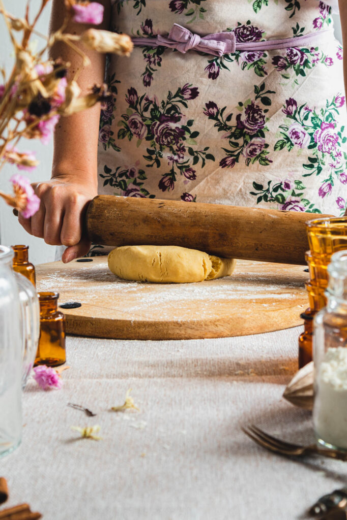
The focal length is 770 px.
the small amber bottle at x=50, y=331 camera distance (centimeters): 74
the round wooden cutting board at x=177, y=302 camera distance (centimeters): 91
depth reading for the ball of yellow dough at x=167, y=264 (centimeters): 100
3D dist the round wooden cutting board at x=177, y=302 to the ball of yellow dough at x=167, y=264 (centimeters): 10
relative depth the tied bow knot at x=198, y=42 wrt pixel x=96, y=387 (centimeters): 43
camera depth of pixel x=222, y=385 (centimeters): 71
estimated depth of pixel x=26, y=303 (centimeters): 65
